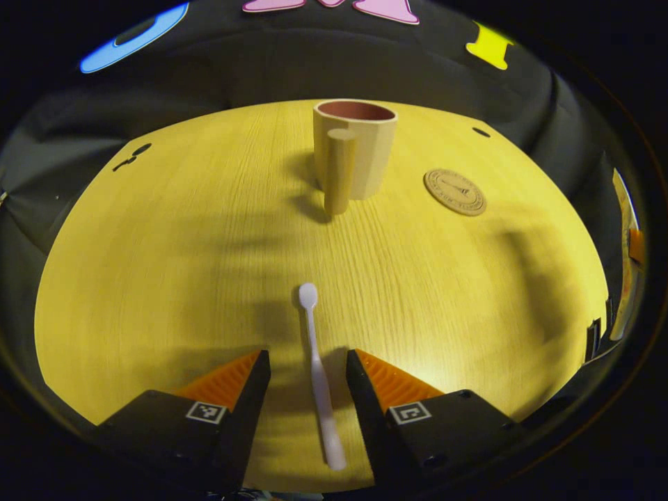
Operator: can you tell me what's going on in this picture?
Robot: a wide-angle view shows a gripper with two jaws over a wooden table with a mug, a round coaster and a thin white stick-like item on it.
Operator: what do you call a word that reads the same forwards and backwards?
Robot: it's called a palindrome.
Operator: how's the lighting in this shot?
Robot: it's warm and yellowish on the table, with dark edges around the frame.
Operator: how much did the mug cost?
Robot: can't tell from the photo
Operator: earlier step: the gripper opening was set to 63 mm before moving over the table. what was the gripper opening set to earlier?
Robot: 63 mm
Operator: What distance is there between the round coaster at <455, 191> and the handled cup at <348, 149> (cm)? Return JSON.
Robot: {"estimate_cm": 19.4}
